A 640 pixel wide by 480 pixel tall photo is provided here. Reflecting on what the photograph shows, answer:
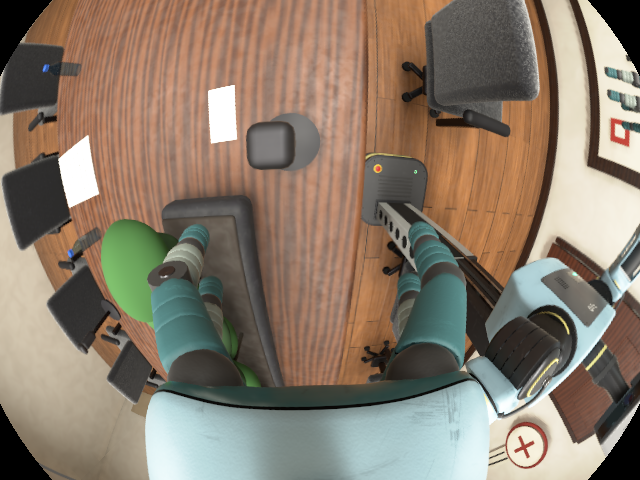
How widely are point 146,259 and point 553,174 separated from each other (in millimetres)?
3098

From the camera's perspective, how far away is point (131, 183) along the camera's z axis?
60.4cm

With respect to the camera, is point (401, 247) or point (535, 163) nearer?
point (401, 247)

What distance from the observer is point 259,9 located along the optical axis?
0.384 metres

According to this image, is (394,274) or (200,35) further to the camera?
(394,274)

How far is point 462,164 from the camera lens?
137.6cm

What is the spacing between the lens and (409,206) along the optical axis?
1.175 metres

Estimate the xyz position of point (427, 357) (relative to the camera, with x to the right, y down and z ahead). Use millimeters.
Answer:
(24, 26, 40)

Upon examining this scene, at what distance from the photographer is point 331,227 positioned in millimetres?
743

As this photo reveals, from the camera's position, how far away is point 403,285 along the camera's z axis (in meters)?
0.127

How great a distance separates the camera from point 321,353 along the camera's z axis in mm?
1074

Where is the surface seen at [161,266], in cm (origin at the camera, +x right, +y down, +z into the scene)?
(-6.2, 1.0, 6.9)

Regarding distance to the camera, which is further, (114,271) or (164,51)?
(164,51)

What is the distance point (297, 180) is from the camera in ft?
2.178

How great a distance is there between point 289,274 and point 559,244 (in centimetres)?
258.5

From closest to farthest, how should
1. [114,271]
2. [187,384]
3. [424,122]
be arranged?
[187,384], [114,271], [424,122]

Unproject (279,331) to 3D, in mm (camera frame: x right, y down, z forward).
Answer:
(-196, 442, 972)

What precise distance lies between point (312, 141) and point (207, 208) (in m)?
0.366

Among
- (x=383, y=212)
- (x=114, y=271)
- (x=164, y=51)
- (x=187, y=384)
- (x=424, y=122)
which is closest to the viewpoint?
(x=187, y=384)

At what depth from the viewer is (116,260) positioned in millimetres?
285

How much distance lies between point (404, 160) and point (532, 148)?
1711mm

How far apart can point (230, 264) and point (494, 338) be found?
66.3 cm

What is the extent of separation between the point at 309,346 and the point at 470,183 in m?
1.700
